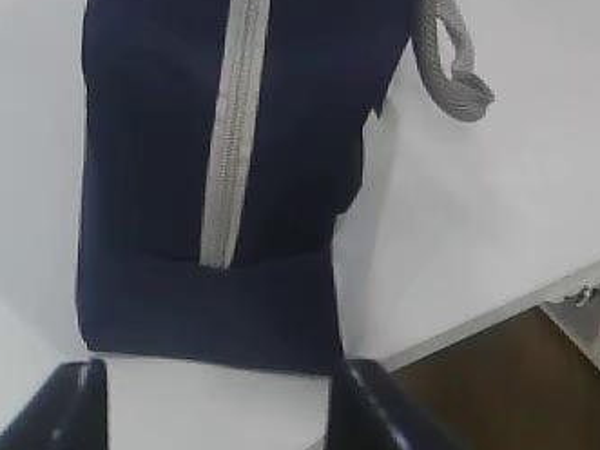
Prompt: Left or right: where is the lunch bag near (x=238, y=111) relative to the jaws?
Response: To grasp the lunch bag near (x=238, y=111), the jaws have to slide right.

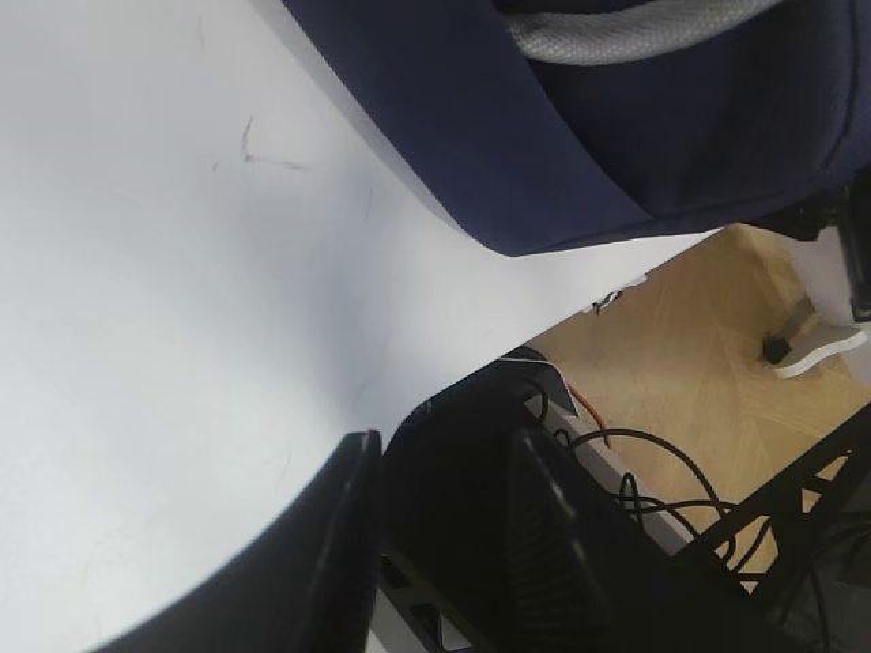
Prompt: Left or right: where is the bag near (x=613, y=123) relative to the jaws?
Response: To grasp the bag near (x=613, y=123), the jaws have to slide right.

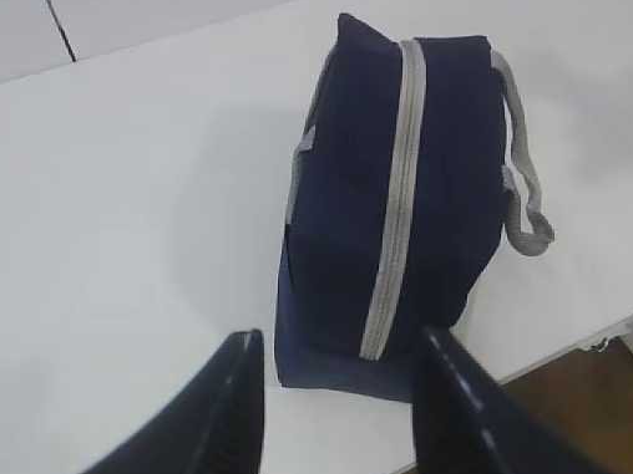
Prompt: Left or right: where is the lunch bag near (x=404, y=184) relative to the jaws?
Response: To grasp the lunch bag near (x=404, y=184), the jaws have to slide right.

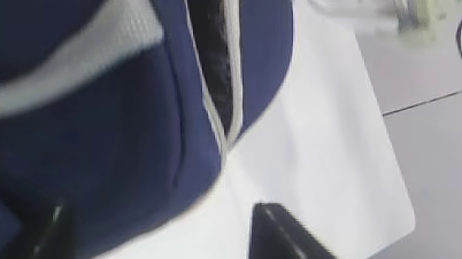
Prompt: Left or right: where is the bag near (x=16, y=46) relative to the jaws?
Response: To grasp the bag near (x=16, y=46), the jaws have to slide left.

